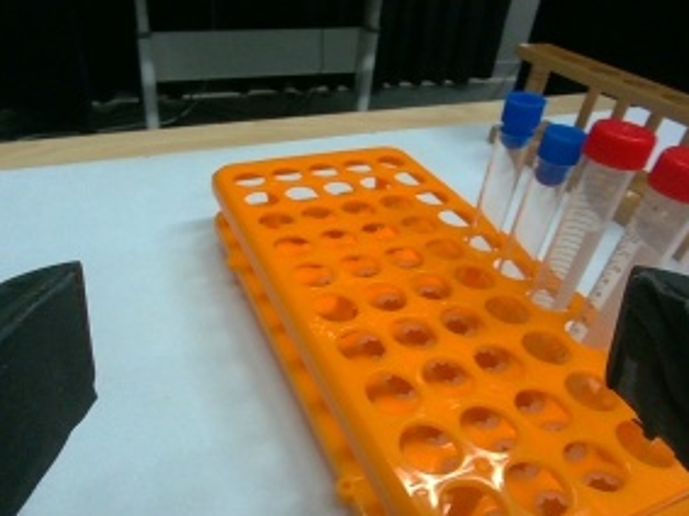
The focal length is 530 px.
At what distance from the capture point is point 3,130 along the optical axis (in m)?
1.75

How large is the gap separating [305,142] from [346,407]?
0.32 metres

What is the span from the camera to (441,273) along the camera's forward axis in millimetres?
237

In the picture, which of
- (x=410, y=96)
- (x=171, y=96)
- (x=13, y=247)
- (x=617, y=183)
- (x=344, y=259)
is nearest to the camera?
(x=617, y=183)

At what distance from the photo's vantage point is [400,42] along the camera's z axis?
7.970 feet

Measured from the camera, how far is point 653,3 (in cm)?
123.7

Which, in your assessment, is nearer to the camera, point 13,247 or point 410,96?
point 13,247

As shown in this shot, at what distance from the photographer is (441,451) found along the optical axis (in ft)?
0.54

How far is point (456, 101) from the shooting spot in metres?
2.52

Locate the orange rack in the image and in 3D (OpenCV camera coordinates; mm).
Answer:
(417, 337), at (28, 31, 209)

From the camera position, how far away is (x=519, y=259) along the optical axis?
0.24 meters

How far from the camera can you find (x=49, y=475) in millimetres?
186

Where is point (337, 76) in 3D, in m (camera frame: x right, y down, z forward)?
(-0.038, -0.801, 2.349)

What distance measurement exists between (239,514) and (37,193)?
26.7 centimetres

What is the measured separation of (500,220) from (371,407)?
0.12m

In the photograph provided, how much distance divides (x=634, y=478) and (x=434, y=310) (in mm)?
85

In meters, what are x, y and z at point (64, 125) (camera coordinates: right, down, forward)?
(-0.881, -0.418, 1.593)

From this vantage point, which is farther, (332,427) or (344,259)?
(344,259)
